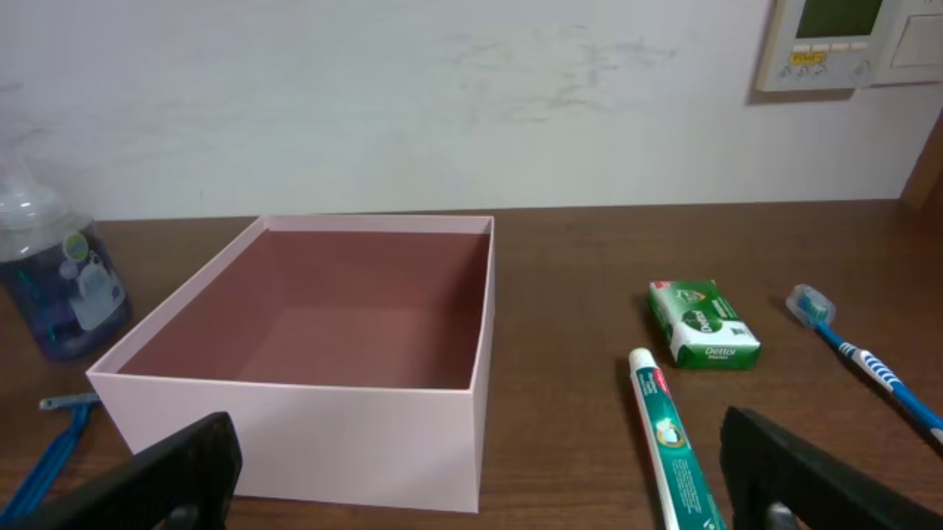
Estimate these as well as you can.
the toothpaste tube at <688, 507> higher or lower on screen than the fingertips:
Lower.
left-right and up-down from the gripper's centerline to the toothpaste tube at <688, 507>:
113 mm right and 143 mm down.
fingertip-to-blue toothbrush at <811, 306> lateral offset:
281 mm right.
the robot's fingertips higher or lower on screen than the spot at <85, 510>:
Higher.
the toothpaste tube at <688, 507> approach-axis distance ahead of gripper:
98 mm.
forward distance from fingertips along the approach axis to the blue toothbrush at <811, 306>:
270 mm.
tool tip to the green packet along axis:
216 mm.
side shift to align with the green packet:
174 mm right.
